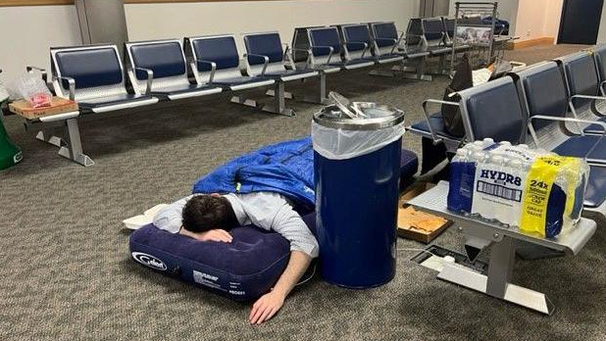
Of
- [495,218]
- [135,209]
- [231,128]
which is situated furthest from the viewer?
[231,128]

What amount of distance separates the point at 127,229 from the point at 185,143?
1651mm

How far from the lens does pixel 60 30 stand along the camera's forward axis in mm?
4782

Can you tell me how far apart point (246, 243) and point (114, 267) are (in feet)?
2.24

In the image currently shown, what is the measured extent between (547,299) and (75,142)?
324 centimetres

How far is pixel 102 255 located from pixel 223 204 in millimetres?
720

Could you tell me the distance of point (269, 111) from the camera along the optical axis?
206 inches

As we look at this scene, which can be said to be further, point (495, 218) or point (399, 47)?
point (399, 47)

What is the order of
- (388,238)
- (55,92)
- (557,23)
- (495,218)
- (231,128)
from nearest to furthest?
(495,218) < (388,238) < (55,92) < (231,128) < (557,23)

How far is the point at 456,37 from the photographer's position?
6.98 m

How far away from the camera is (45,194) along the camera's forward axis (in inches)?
125

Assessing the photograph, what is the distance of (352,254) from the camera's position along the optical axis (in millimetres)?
2073

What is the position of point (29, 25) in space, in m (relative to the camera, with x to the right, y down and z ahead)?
(-2.46, -1.30, 4.61)

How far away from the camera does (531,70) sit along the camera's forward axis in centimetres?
266

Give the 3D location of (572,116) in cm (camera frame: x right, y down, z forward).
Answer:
(164, -33, 312)

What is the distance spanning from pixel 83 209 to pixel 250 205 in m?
1.28

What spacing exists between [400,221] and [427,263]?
13.7 inches

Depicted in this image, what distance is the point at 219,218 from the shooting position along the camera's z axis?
2.16 meters

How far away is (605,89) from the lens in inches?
141

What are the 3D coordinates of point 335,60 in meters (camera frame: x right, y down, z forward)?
(0.39, -1.30, 6.05)

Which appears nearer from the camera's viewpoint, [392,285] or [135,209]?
[392,285]

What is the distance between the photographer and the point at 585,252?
7.92 feet

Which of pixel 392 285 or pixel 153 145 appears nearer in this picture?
pixel 392 285
